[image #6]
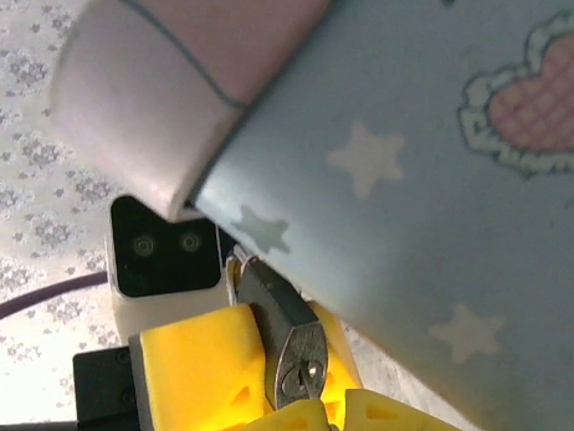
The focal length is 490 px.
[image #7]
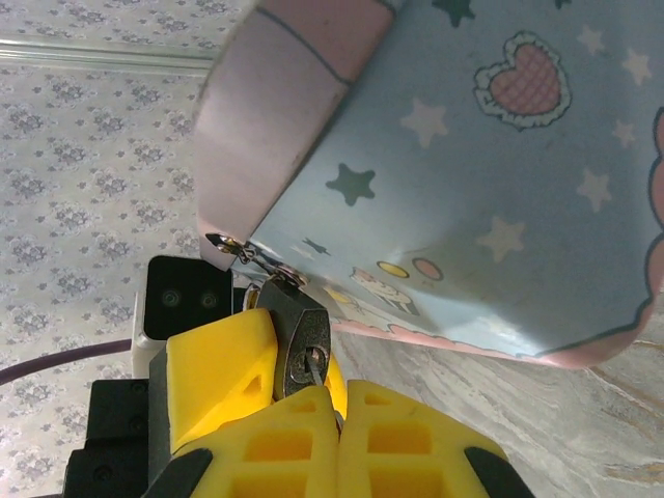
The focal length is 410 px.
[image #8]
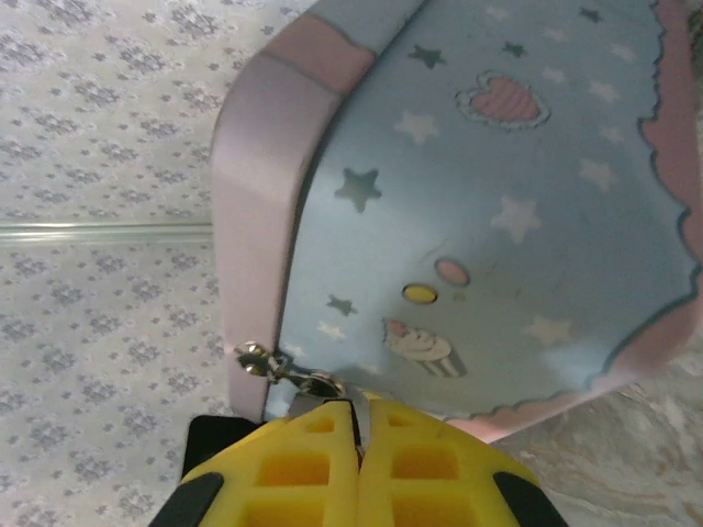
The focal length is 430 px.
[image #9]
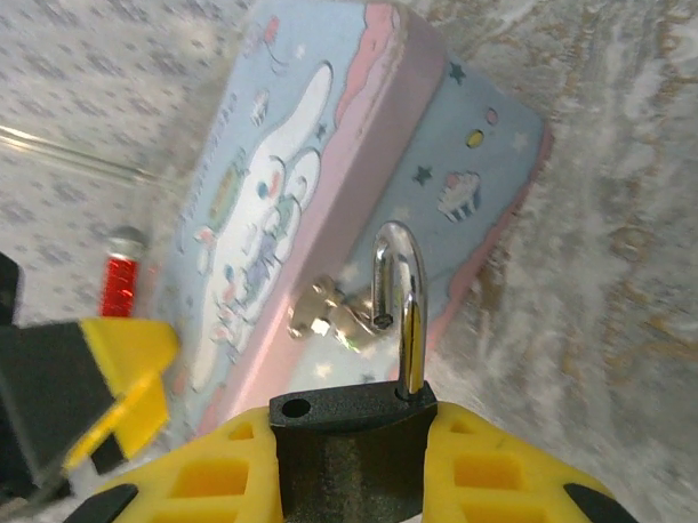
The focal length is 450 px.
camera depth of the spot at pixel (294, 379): 14.7 centimeters
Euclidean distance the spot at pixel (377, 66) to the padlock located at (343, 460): 9.5 centimeters
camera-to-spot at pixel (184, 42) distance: 55.6 centimeters
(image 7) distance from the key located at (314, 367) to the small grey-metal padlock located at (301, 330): 1.2 centimeters
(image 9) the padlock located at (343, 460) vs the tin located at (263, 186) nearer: the padlock
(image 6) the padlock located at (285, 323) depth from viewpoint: 10.7 centimeters
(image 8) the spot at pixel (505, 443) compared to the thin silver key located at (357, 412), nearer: the thin silver key located at (357, 412)
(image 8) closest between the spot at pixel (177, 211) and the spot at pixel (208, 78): the spot at pixel (208, 78)
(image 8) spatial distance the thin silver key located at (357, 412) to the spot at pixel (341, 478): 2.5 centimeters
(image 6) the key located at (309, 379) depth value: 11.1 centimeters
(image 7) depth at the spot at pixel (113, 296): 70.3 centimeters
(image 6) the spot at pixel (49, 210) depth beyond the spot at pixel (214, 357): 61.3 centimeters
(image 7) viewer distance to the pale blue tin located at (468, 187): 6.3 centimeters
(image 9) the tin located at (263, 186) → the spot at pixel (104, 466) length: 18.5 centimeters
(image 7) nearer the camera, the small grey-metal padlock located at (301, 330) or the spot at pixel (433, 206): the spot at pixel (433, 206)
